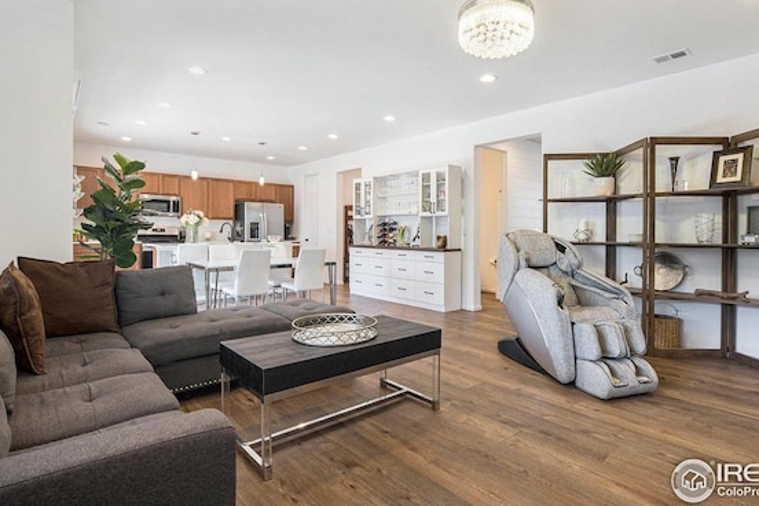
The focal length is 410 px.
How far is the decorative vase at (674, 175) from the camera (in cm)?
376.7
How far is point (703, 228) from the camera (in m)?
3.656
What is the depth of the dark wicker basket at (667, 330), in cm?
371.5
